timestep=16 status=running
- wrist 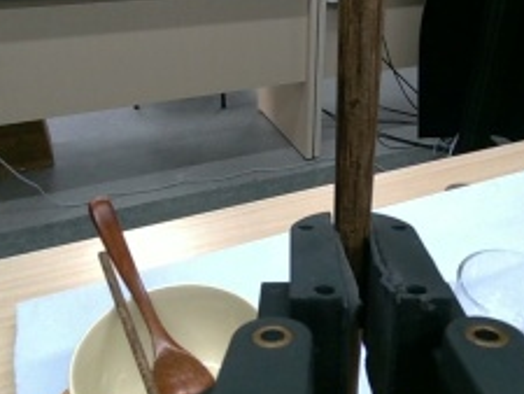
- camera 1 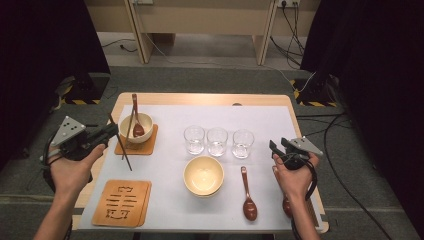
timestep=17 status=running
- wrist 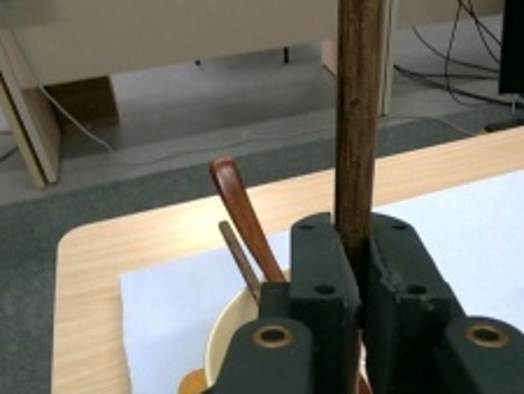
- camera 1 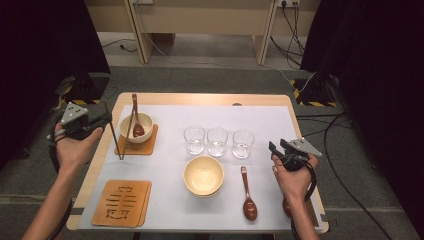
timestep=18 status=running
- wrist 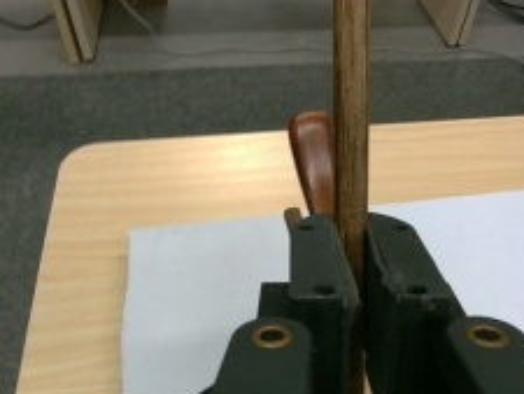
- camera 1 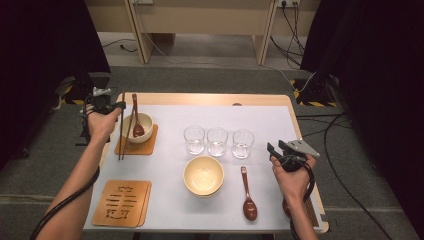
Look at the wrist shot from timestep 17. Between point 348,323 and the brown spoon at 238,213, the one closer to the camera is point 348,323.
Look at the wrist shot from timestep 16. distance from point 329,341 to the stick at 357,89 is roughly 1.7in
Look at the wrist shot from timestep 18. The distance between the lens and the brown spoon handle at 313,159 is 6.9in.
